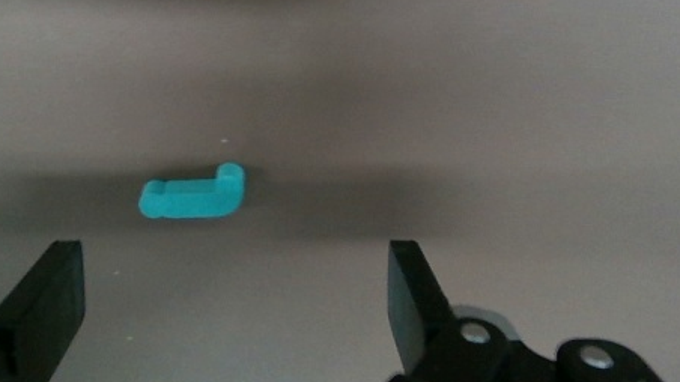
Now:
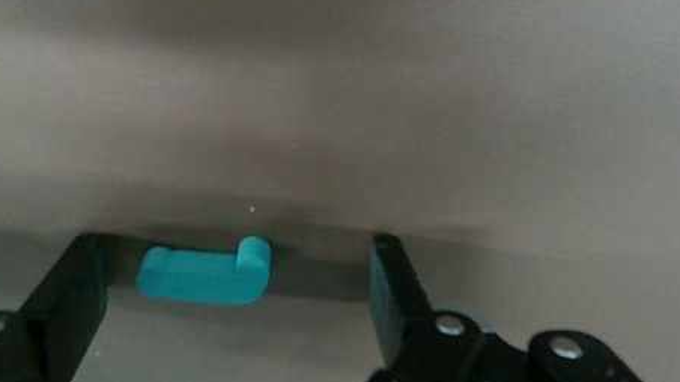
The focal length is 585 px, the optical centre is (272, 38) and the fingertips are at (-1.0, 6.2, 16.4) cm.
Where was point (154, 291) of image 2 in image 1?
[154, 212]
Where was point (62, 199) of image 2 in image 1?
[76, 139]
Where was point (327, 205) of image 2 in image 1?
[291, 135]
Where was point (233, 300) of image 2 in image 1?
[217, 212]
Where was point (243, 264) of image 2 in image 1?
[222, 185]
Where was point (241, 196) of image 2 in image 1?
[217, 129]
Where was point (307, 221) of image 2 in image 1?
[273, 148]
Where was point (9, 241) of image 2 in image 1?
[37, 180]
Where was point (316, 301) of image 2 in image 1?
[285, 208]
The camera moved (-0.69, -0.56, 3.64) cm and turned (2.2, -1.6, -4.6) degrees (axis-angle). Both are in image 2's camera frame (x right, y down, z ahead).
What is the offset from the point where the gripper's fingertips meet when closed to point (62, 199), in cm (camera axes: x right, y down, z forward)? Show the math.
In image 1: (76, 139)
Lens distortion: small
Without the rotation = (76, 139) rotated by (-2.2, 1.6, 4.6) degrees = (84, 146)
Parallax in y = 146 - 199 = -53 px
Pixels from centre = 146 - 38 = 108 px
Depth = (focal length * move down - pixels from centre * move ahead) / parallax = (585 * (-0.56) - 108 * 3.64) / (-53) = (-327.6 - 393.12) / (-53) = -720.72 / (-53) = 13.6 cm
Right of the camera = (x - centre x) * depth / focal length = (62 - 272) * 13.6 / 585 = -4.9 cm
Down from the camera = (y - centre y) * depth / focal length = (199 - 38) * 13.6 / 585 = 3.7 cm
From the fingertips = (right, down, depth) - fingertips = (-4.9, 3.7, 13.6) - (-1.0, 6.2, 16.4) = (-3.9, -2.5, -2.8) cm
If I closed now, would that point be between the fingertips? no
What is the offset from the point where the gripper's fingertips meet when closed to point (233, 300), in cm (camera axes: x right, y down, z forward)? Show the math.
In image 1: (217, 212)
Lens distortion: small
Without the rotation = (217, 212) rotated by (-2.2, 1.6, 4.6) degrees = (218, 232)
Parallax in y = 232 - 300 = -68 px
Pixels from centre = 232 - 38 = 194 px
Depth = (focal length * move down - pixels from centre * move ahead) / parallax = (585 * (-0.56) - 194 * 3.64) / (-68) = (-327.6 - 706.16) / (-68) = -1033.76 / (-68) = 15.2 cm
Right of the camera = (x - centre x) * depth / focal length = (233 - 272) * 15.2 / 585 = -1.0 cm
Down from the camera = (y - centre y) * depth / focal length = (300 - 38) * 15.2 / 585 = 6.8 cm
From the fingertips = (right, down, depth) - fingertips = (-1.0, 6.8, 15.2) - (-1.0, 6.2, 16.4) = (0.0, 0.6, -1.2) cm
If I closed now, would that point be between the fingertips? yes
